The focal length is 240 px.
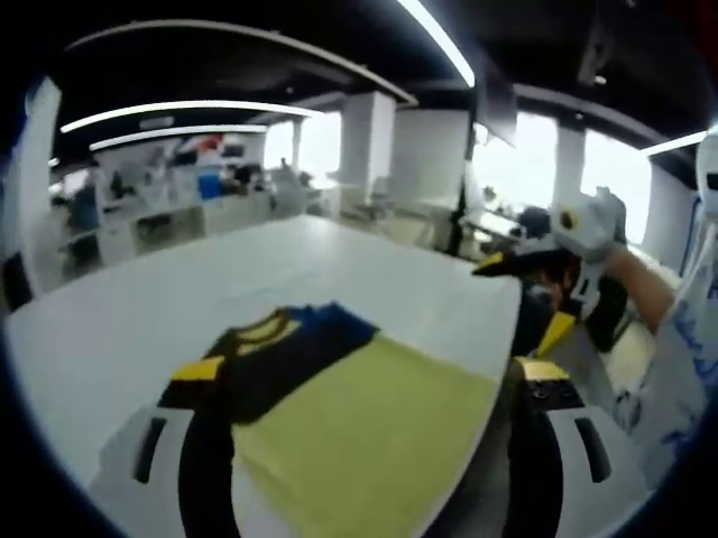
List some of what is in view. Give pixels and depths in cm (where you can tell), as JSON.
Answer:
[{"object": "folded garment", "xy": [337, 437], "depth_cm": 24.7}, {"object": "white table", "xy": [123, 314]}]

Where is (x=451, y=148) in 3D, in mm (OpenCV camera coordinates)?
(1733, -2339, 4348)

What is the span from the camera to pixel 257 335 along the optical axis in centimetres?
41.3

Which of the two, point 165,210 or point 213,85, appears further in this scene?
point 213,85

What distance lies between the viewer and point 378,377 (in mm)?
357

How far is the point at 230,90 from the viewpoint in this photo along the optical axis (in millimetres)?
3216

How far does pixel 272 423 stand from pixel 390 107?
5177 millimetres

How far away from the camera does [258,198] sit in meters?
2.358

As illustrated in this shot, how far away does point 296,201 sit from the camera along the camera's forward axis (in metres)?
2.432

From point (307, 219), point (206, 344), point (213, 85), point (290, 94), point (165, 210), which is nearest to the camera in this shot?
point (206, 344)

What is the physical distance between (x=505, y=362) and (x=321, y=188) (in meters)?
2.814

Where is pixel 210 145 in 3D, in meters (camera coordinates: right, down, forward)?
(-3.885, -2.871, 4.441)

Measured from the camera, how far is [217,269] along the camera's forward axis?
0.644 m

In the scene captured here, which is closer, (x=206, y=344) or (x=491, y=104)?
(x=206, y=344)

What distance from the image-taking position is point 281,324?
45.5 centimetres

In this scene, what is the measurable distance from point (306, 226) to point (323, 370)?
876mm

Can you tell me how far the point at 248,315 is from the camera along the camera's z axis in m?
0.470

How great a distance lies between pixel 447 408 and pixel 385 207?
376.6 centimetres
